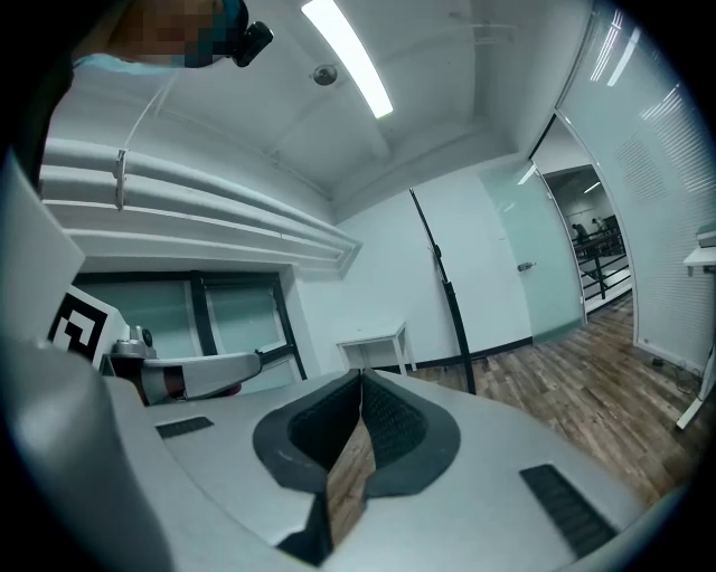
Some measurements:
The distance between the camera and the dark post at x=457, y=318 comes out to 0.81 metres.
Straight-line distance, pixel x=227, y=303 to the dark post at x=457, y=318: 1.91 metres.
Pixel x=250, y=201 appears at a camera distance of 0.99 metres.
